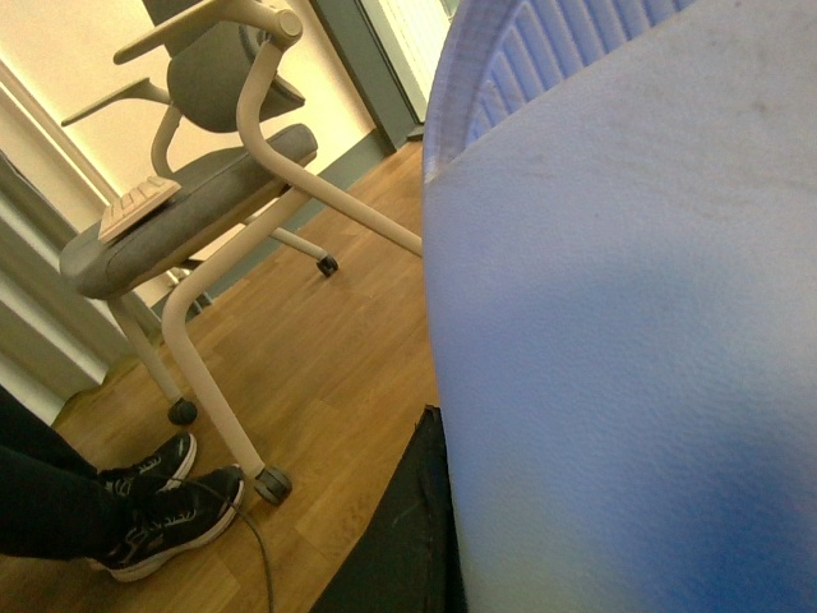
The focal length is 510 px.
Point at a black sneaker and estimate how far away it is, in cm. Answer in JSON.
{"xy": [183, 517], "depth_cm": 80.0}
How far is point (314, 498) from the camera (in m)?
0.755
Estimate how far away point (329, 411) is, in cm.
89.9
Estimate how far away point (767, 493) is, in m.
0.060
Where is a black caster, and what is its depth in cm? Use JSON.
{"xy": [273, 484], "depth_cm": 78.0}
